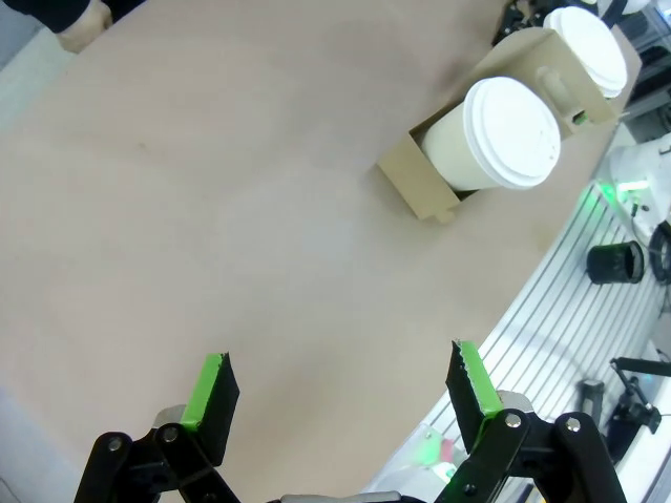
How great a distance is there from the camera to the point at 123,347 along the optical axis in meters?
0.342

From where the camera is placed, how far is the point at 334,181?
0.406 metres

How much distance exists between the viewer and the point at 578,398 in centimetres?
62.9

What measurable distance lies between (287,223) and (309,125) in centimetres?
11.3

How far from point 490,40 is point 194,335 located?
1.845 feet

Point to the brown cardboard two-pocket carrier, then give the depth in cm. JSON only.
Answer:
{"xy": [415, 182], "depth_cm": 36.8}

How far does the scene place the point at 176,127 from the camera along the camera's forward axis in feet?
1.229

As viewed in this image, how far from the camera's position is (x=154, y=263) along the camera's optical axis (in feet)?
1.176

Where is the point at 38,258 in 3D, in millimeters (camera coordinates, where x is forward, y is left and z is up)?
(328, 326, -7)

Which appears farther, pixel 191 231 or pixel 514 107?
pixel 191 231

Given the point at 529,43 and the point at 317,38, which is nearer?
the point at 529,43

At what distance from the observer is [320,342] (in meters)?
0.386

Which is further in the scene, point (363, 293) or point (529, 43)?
point (363, 293)

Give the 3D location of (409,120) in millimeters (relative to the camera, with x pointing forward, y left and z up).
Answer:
(432, -88, 157)

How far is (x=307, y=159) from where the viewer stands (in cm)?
40.2

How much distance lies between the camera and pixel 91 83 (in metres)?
0.355

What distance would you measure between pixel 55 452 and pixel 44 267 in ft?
0.703

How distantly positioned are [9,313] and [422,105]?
550 millimetres
